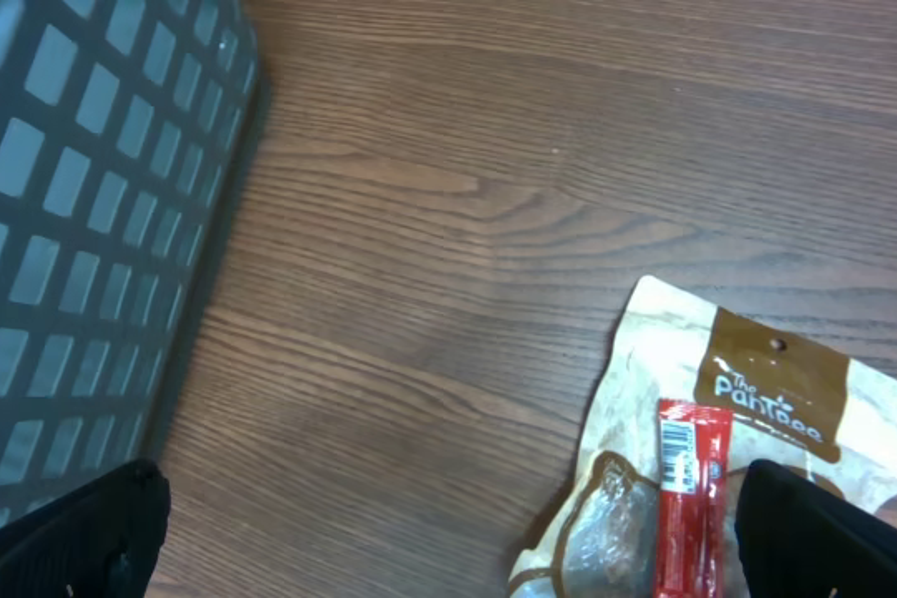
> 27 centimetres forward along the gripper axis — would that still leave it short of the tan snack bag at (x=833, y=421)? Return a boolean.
False
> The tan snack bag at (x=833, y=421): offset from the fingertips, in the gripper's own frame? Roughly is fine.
Right 19 centimetres, down 10 centimetres, forward 14 centimetres
